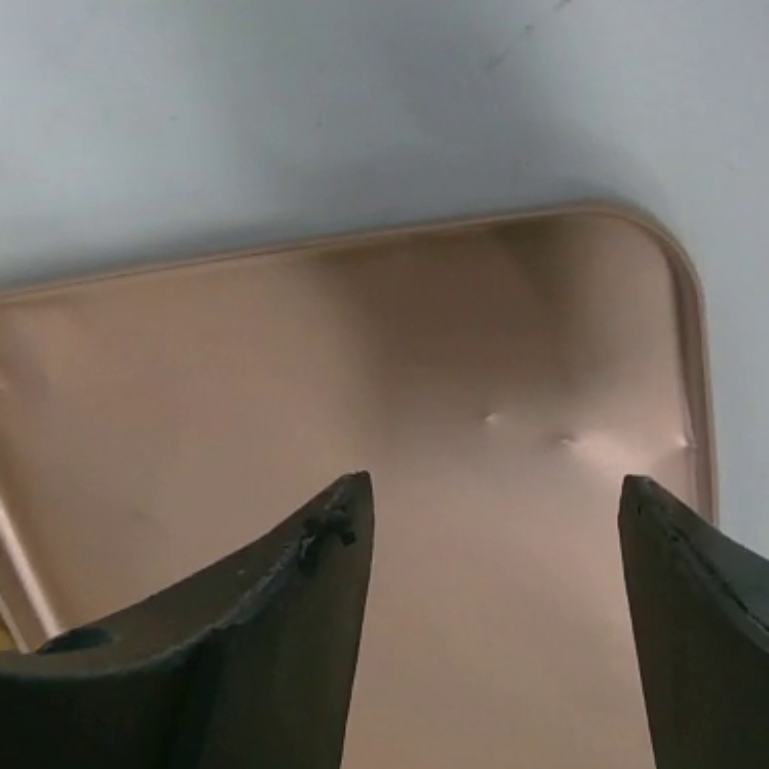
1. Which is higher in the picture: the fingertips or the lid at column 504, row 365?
The lid at column 504, row 365.
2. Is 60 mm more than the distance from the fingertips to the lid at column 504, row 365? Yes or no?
Yes.
